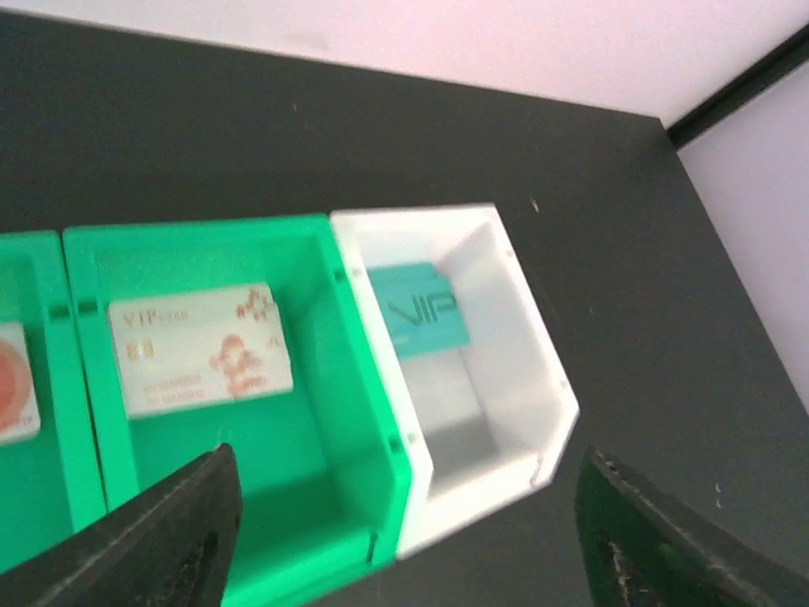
> After a horizontal flip of the picture, which one should I tell a viewer is the leftmost, the teal credit card at <417, 300> or the white credit card at <197, 348>?
the teal credit card
> If the wrist camera were rolled a full turn about its viewing axis before the shot, which side of the white credit card at <197, 348> would the teal credit card at <417, 300> appear on, left or right?
right
